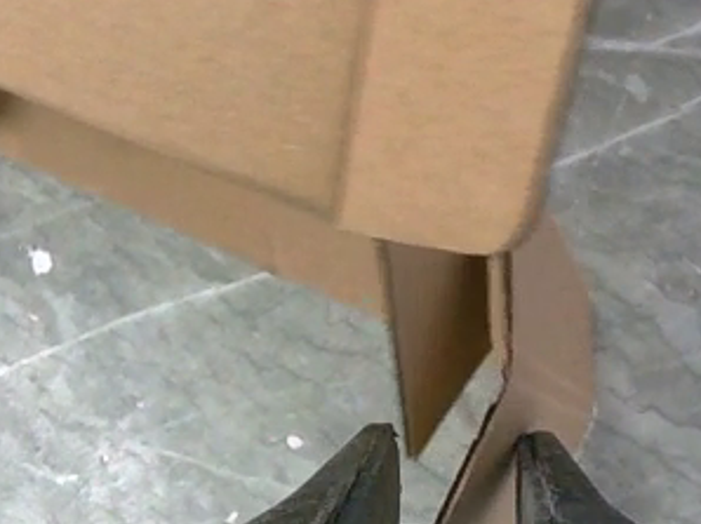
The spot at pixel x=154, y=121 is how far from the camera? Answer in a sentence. The depth is 10.8 cm.
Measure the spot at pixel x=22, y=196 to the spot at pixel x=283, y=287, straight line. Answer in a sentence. It comes to 9.1 cm.
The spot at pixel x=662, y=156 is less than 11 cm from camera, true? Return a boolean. false
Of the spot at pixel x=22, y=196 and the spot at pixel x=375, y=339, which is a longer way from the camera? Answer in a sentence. It would be the spot at pixel x=22, y=196.
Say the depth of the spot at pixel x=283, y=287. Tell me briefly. 27.0 cm or so.
